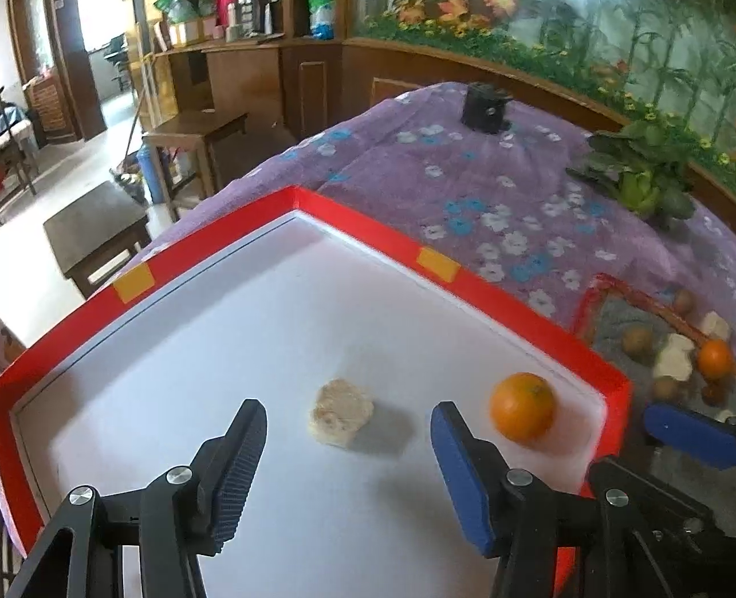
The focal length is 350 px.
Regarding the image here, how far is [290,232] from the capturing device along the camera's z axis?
0.250 metres

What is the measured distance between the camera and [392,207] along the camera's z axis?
29.1cm

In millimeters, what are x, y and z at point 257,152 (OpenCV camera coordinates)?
(-363, -500, 1075)

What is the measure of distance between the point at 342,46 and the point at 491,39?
57.7cm

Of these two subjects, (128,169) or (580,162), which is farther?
(128,169)

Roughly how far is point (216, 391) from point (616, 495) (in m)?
0.171

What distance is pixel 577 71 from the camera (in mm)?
918

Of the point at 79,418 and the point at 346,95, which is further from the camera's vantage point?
the point at 346,95

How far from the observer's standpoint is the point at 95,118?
7.623 ft

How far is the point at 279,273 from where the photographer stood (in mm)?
221

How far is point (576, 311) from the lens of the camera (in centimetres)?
23.0

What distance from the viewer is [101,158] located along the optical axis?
2.005 metres

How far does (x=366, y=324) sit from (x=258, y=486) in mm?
105

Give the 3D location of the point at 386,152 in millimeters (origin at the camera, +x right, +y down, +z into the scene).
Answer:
(21, -160, 360)

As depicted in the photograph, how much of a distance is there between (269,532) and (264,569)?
0.055ft

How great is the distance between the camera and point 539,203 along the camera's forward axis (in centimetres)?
32.6

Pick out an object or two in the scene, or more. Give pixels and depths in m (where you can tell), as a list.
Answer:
- pale chunk (341, 421): 0.141 m
- red-rimmed white tray (472, 280): 0.199 m
- leafy green plant (638, 180)
